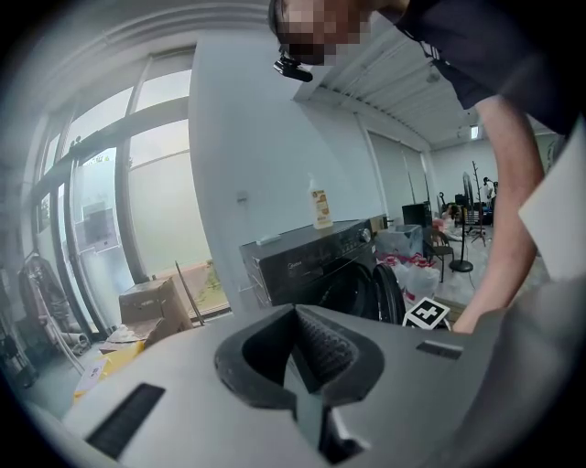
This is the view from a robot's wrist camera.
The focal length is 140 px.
Prompt: Q: distance between the point at x=418, y=235 and the small bottle located at x=320, y=203?
[A] 1.2 m
[B] 1.7 m
[C] 3.6 m
[D] 2.5 m
Response: B

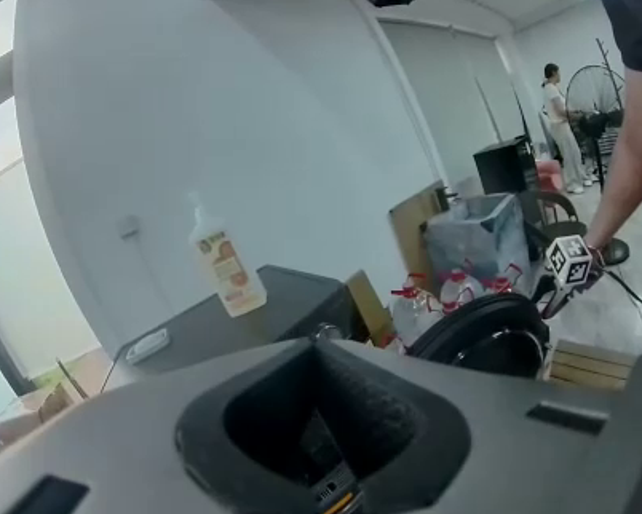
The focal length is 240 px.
Prompt: Q: distance between the machine located at x=233, y=326 and the point at x=95, y=264?
[A] 0.6 m
[B] 0.9 m
Response: B

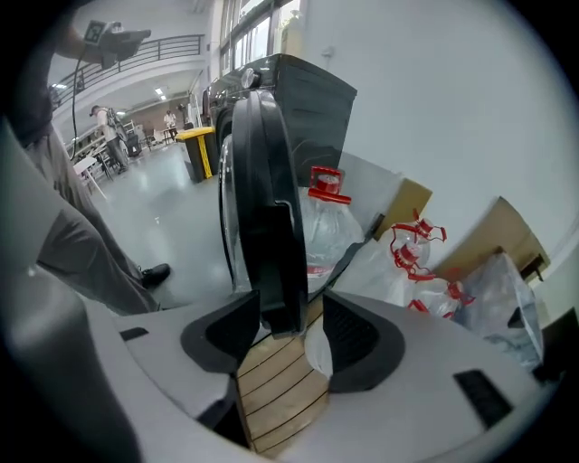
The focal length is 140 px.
Prompt: Q: distance between the point at x=286, y=100 and the point at x=209, y=129?
[A] 0.7 m
[B] 1.3 m
[C] 2.5 m
[D] 0.4 m
Response: B

